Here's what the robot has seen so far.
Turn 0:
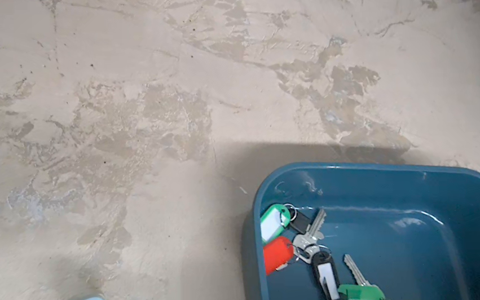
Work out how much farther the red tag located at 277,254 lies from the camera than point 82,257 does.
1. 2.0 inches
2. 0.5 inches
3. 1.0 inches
1
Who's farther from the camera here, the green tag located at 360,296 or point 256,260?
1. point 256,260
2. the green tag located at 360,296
2
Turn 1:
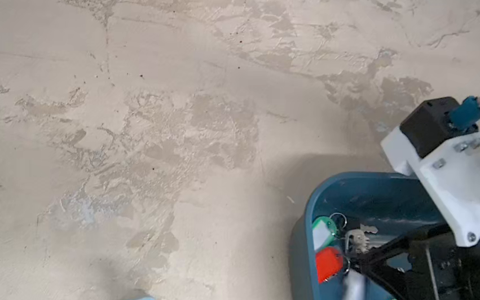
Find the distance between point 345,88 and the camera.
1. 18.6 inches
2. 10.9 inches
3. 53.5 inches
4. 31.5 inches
1
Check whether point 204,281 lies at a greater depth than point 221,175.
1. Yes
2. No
2
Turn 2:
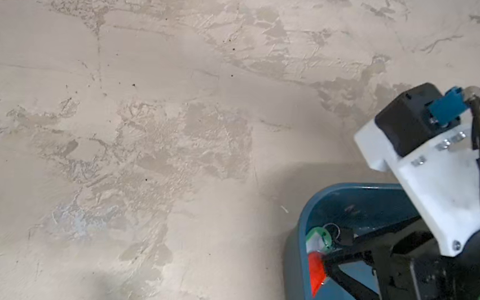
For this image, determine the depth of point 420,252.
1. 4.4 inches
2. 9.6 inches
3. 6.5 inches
2
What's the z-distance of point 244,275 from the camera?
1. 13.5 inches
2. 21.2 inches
1
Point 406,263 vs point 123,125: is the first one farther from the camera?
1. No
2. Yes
1
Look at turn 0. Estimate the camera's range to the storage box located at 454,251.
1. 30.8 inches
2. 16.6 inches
2
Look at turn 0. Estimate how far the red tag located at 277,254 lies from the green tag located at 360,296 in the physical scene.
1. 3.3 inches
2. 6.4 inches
1
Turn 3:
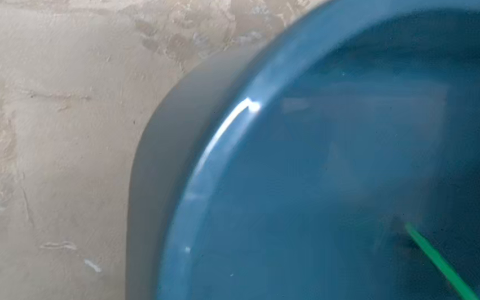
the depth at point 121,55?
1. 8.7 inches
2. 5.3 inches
1
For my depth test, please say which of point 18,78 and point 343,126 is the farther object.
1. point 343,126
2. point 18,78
2
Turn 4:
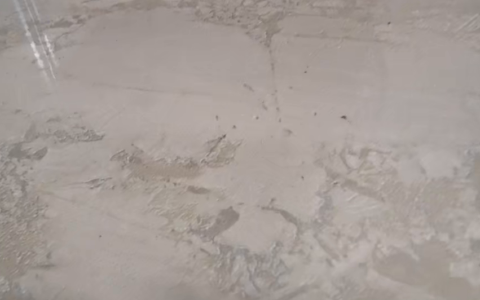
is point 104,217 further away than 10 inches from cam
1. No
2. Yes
1
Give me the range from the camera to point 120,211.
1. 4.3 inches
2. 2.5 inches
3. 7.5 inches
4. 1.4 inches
3
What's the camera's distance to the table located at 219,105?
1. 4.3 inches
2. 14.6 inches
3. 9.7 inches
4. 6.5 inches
3
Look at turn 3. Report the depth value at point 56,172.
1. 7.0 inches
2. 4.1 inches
1
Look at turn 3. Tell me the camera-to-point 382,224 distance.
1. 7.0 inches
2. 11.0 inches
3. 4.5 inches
1
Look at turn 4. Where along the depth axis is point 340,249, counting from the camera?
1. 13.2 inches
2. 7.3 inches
2
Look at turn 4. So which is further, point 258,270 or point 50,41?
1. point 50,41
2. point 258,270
1
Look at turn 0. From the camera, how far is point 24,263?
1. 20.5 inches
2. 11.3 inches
2
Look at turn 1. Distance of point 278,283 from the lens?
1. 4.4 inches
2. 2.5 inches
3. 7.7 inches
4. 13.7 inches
4
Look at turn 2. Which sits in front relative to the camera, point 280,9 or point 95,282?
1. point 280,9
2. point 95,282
2
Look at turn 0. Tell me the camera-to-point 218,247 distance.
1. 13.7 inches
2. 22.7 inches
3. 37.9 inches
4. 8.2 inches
1
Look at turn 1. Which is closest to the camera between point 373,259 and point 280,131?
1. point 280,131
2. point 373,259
2
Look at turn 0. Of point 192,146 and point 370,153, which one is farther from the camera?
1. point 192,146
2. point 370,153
2
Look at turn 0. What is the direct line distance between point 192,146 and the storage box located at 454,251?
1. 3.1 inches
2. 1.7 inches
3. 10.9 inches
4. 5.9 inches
3
